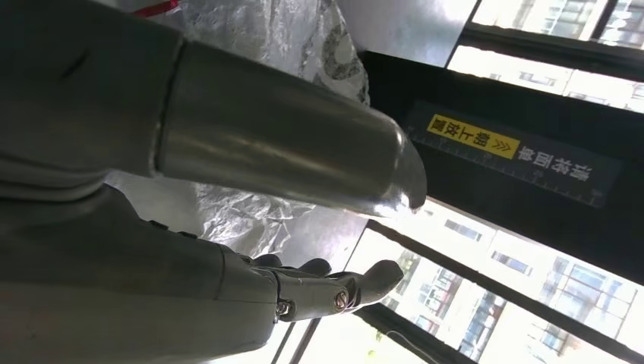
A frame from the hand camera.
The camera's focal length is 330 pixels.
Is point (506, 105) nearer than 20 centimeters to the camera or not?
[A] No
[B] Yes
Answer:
A
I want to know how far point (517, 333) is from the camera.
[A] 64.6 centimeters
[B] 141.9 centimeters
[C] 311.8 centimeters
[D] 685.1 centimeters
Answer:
B
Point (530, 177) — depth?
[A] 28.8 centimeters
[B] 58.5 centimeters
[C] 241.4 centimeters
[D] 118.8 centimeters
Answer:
A
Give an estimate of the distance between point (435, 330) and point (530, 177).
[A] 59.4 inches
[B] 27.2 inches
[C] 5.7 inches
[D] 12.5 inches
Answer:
A
